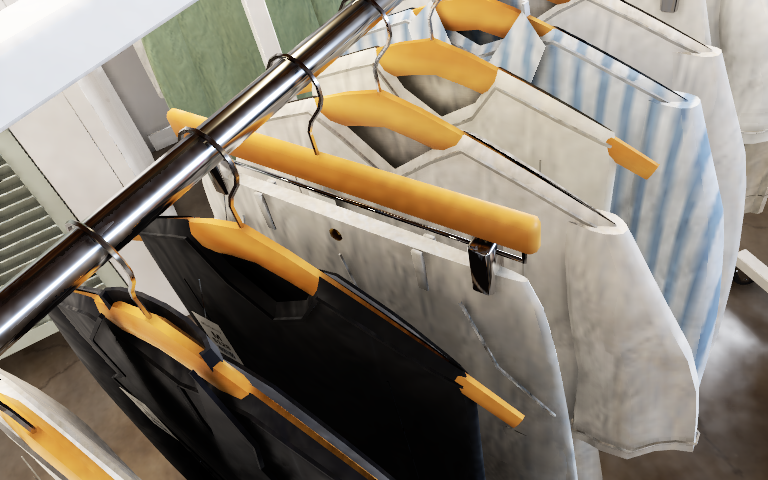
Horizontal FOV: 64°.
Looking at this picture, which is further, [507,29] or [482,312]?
[507,29]

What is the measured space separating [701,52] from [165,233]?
0.528 meters

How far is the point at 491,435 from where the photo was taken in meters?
0.617

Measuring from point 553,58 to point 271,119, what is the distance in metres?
0.281

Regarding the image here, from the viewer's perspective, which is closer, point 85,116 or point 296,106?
point 296,106

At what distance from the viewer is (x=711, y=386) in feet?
6.046

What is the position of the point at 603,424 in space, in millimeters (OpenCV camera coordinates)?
(223, 187, 619)

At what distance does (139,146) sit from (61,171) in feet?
2.989

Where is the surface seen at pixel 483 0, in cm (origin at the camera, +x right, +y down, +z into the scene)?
(9.6, -23.2, 59.2)

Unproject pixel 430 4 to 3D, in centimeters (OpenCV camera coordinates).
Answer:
(4.8, -24.1, 62.6)

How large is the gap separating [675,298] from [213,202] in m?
0.520

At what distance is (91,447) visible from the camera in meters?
0.361

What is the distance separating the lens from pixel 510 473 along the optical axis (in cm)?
66.1

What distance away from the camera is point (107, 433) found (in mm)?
2122

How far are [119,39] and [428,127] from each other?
0.264m

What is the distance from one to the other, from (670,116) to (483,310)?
0.854ft

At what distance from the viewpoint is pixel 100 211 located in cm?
33.0

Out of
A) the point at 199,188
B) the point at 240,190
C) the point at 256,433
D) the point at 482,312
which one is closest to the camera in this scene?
the point at 256,433

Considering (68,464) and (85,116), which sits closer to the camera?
(68,464)

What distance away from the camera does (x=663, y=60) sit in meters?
0.614

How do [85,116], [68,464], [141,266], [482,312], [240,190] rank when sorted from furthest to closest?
1. [141,266]
2. [85,116]
3. [240,190]
4. [482,312]
5. [68,464]

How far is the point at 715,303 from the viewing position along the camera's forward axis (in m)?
0.684

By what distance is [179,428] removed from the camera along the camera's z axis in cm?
56.9
